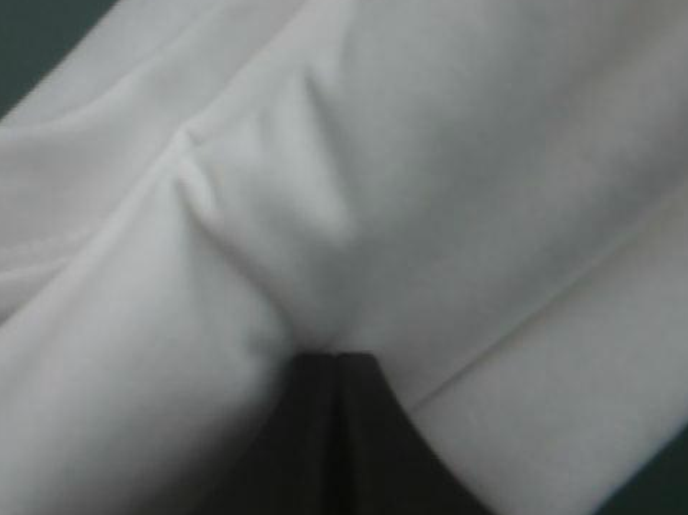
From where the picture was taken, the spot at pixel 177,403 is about 11.5 centimetres away.
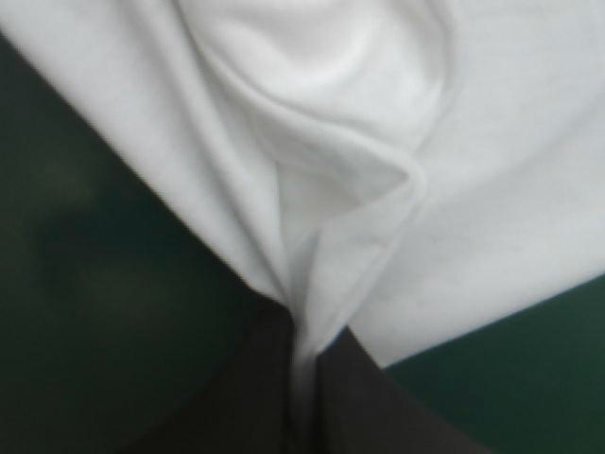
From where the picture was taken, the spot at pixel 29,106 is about 9.4 centimetres away.
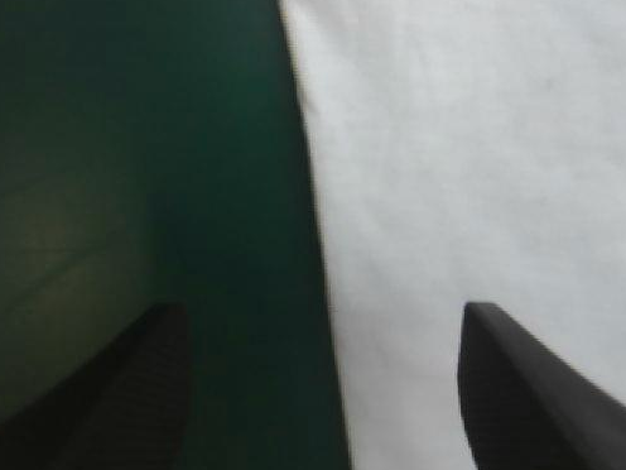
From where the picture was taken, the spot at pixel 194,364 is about 16.0 centimetres away.
